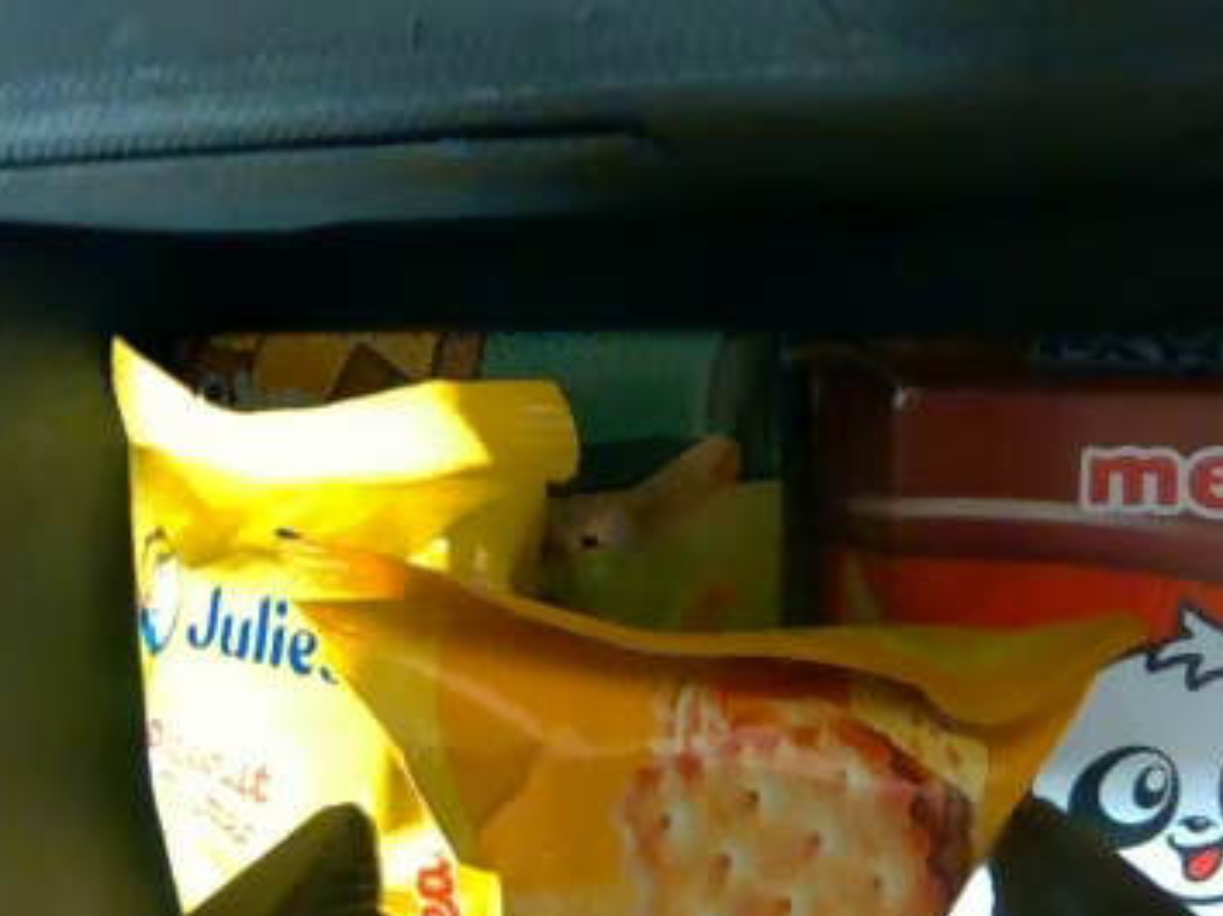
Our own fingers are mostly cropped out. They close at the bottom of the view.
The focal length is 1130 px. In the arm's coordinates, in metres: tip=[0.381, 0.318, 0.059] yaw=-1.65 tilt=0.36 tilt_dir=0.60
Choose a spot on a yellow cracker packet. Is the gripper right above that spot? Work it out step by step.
Yellow cracker packet: at (730, 796)
Spot straight below the gripper: (668, 890)
Gap right in the picture ≈ 0.008 m
Gap up in the picture ≈ 0.015 m
Picture right, in the arm's axes = (cos(yaw), sin(yaw)) = (cos(-1.65), sin(-1.65)) = (-0.079, -0.997)
Picture up, in the arm's axes = (-sin(yaw), cos(yaw)) = (0.997, -0.079)
Move = gap right * picture right + gap up * picture up = 0.008 * (-0.079, -0.997) + 0.015 * (0.997, -0.079) = (0.014, -0.009) m
New position = tip + move = (0.381, 0.318) + (0.014, -0.009) = (0.395, 0.309) m
Length of the move = sqrt(0.014^2 + (-0.009)^2) = 0.017 m
Lined up (within 0.02 m)? 0.017 < 0.02, so yes
